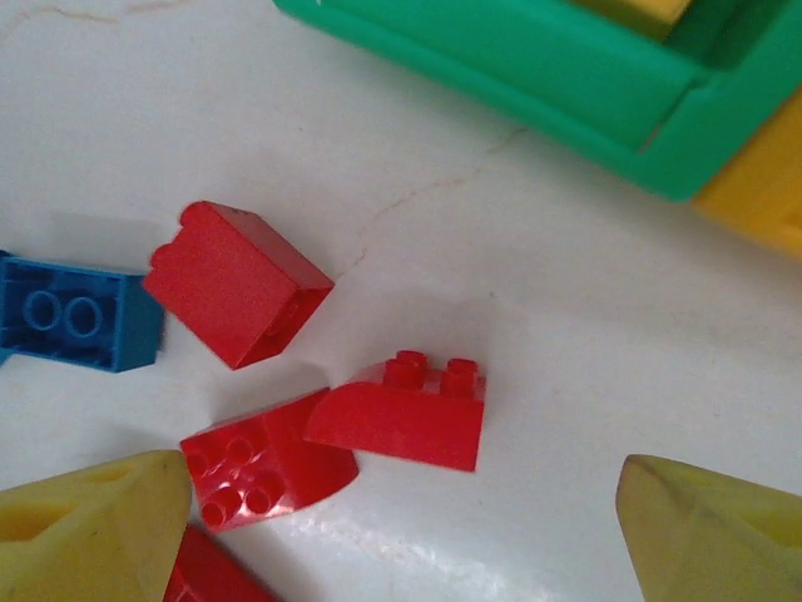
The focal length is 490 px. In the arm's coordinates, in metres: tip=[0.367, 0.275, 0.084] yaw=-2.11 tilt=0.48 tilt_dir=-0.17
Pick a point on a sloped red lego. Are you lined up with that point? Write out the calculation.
Sloped red lego: at (404, 420)
Going straight down, the gripper lands at: (429, 428)
Error right in the image ≈ -0.007 m
Error up in the image ≈ 0.002 m
Image right, in the arm's axes = (cos(yaw), sin(yaw)) = (cos(-2.11), sin(-2.11)) = (-0.513, -0.858)
Image up, in the arm's axes = (-sin(yaw), cos(yaw)) = (0.858, -0.513)
Move = error right * image right + error up * image up = -0.007 * (-0.513, -0.858) + 0.002 * (0.858, -0.513) = (0.005, 0.005) m
Target = tip + move = (0.367, 0.275) + (0.005, 0.005) = (0.372, 0.280) m
Distance to move = sqrt(0.005^2 + 0.005^2) = 0.007 m
Lined up (within 0.02 m)? 0.007 < 0.02, so yes
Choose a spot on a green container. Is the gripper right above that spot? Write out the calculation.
Green container: at (528, 63)
Going straight down, the gripper lands at: (429, 428)
Error right in the image ≈ 0.023 m
Error up in the image ≈ 0.087 m
Image right, in the arm's axes = (cos(yaw), sin(yaw)) = (cos(-2.11), sin(-2.11)) = (-0.513, -0.858)
Image up, in the arm's axes = (-sin(yaw), cos(yaw)) = (0.858, -0.513)
Move = error right * image right + error up * image up = 0.023 * (-0.513, -0.858) + 0.087 * (0.858, -0.513) = (0.063, -0.064) m
Target = tip + move = (0.367, 0.275) + (0.063, -0.064) = (0.430, 0.211) m
Distance to move = sqrt(0.063^2 + (-0.064)^2) = 0.090 m
Lined up (within 0.02 m)? 0.090 >= 0.02, so no
